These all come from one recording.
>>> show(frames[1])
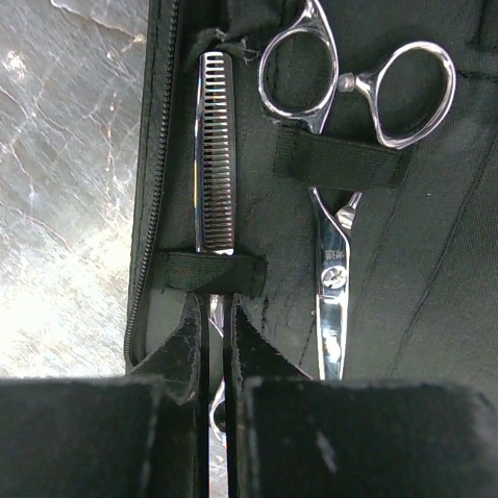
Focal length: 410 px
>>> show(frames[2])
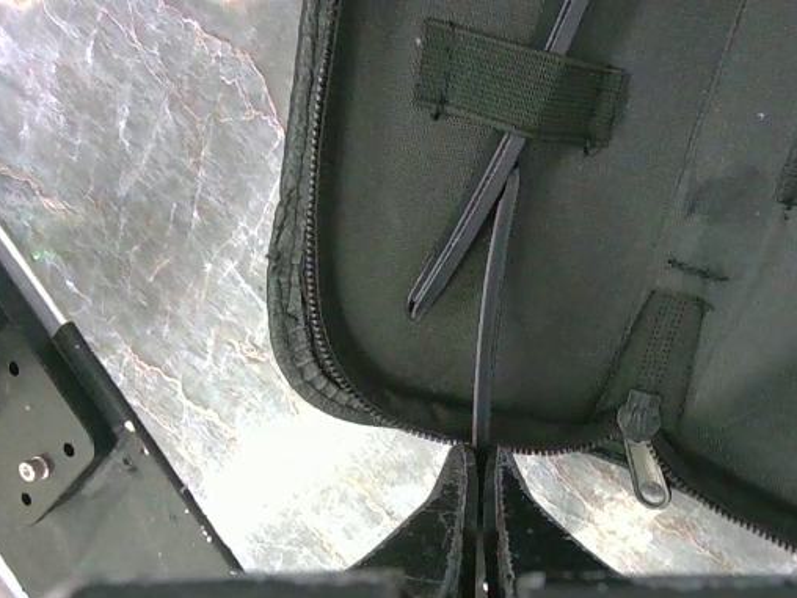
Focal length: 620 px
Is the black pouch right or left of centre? Right
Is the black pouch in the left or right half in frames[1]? Right
